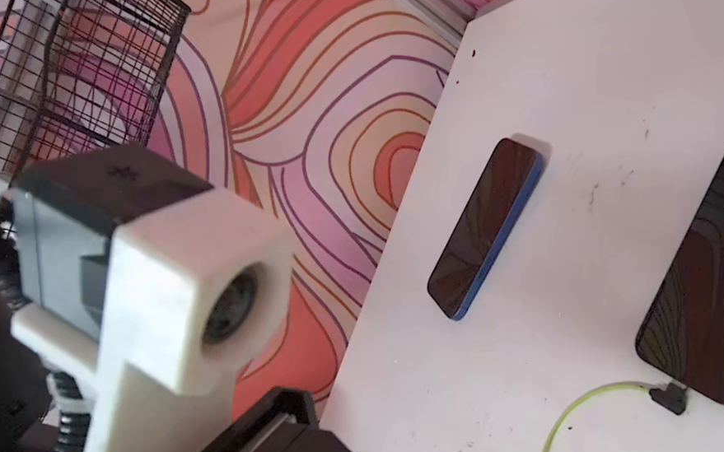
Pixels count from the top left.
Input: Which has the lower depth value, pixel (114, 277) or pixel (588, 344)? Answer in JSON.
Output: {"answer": "pixel (114, 277)"}
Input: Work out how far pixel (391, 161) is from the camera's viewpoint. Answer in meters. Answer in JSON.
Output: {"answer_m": 0.722}
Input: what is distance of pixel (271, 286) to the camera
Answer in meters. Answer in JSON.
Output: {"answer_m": 0.127}
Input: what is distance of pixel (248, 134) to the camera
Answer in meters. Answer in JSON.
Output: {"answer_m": 0.669}
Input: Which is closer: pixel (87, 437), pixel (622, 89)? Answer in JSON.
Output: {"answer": "pixel (87, 437)"}
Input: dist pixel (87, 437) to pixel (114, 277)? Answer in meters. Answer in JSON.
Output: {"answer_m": 0.045}
